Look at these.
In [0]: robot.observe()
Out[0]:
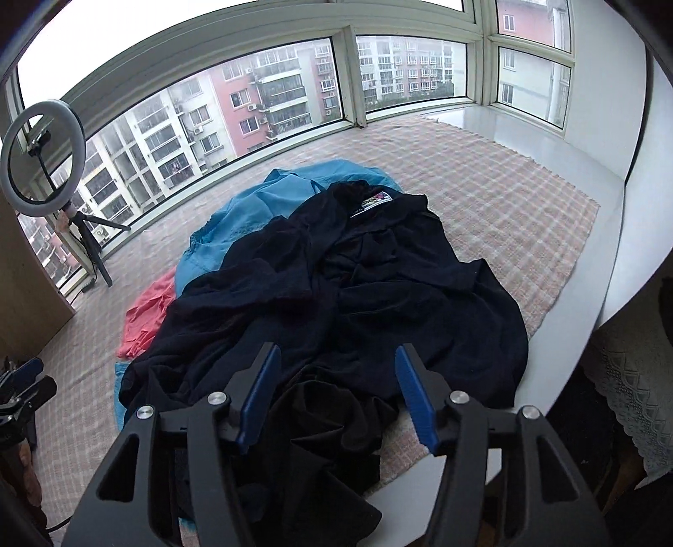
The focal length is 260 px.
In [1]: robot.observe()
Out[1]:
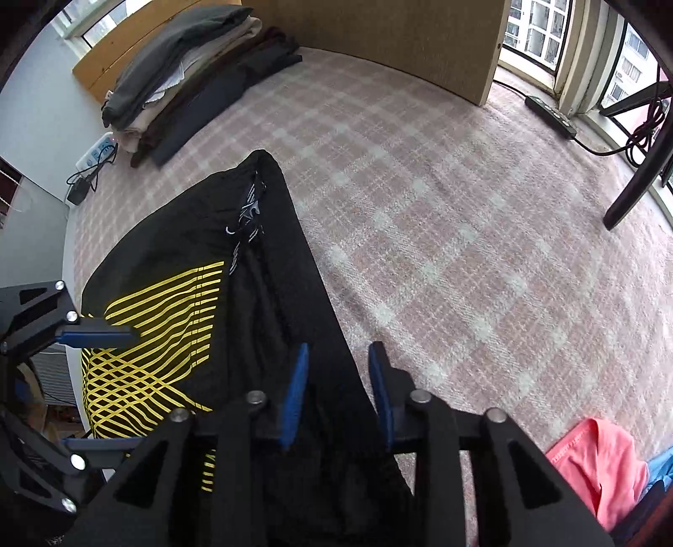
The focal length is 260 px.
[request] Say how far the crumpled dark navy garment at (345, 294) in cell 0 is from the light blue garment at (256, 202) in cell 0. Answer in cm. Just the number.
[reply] 21.6
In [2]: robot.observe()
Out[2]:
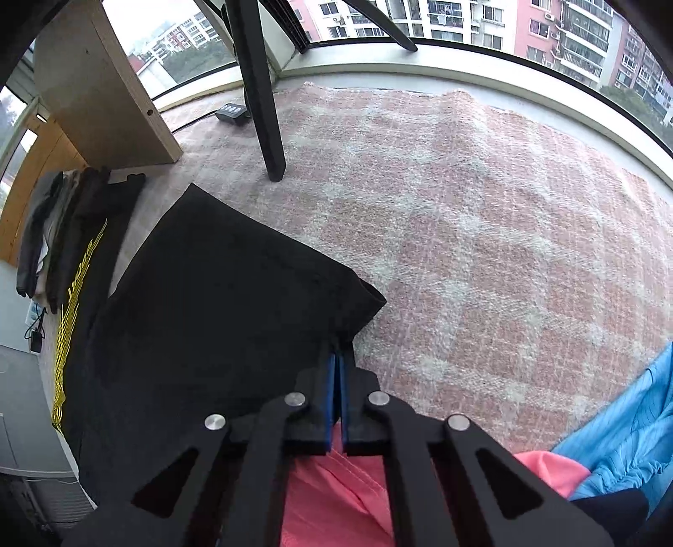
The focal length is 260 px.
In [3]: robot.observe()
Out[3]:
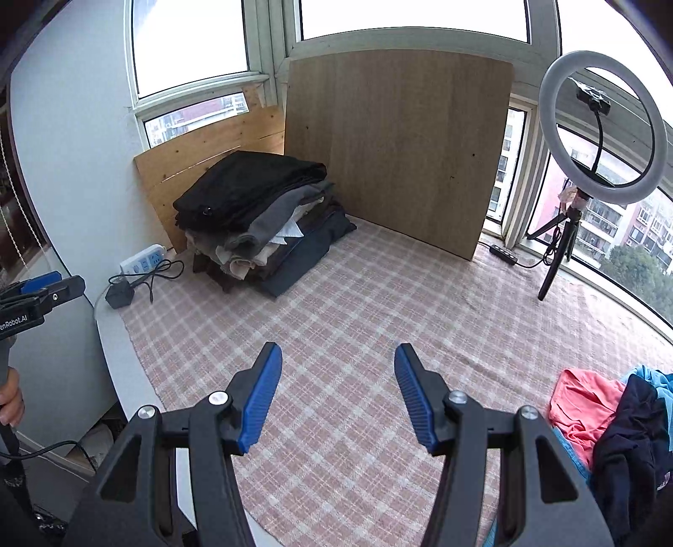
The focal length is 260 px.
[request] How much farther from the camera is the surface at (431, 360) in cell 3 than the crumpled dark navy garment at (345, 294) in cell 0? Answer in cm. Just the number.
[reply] 6.1
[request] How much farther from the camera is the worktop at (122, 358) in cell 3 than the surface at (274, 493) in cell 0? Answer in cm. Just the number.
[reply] 20.7
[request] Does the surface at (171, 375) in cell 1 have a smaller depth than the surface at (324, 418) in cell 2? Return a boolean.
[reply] False
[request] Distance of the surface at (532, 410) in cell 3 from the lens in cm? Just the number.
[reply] 6.1
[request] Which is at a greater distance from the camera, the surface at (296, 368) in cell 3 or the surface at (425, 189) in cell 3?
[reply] surface at (425, 189) in cell 3
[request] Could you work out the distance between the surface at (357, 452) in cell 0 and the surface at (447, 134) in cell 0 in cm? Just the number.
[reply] 76.8
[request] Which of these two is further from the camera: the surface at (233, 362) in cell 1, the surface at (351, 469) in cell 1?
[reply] surface at (233, 362) in cell 1
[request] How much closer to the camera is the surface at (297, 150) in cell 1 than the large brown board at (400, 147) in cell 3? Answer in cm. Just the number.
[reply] 25.1
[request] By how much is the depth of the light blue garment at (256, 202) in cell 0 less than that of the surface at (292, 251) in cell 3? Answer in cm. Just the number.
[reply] 9.0
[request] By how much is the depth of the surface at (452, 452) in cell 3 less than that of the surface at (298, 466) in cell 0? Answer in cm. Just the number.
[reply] 8.9
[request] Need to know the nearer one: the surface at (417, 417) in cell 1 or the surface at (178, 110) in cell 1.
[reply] surface at (417, 417) in cell 1
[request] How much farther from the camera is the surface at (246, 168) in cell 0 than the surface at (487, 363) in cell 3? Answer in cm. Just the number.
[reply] 29.0
